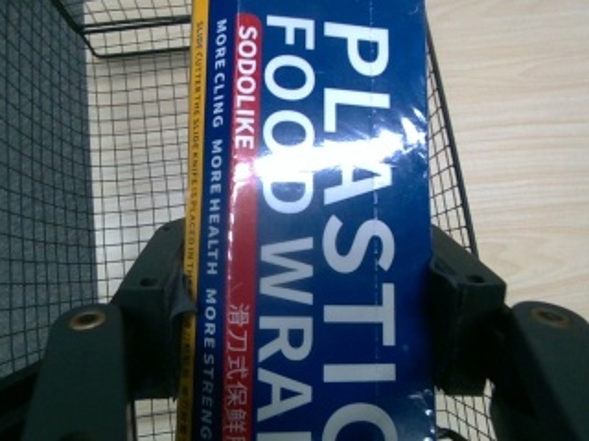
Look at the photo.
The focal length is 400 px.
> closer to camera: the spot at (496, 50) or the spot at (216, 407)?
The spot at (216, 407).
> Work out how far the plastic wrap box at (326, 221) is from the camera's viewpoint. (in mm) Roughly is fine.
82 millimetres.
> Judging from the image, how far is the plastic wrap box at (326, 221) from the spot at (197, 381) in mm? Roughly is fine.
40 millimetres.
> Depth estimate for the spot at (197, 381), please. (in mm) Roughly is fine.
74 millimetres.
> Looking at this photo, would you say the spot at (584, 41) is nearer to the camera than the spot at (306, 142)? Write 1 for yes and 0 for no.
0
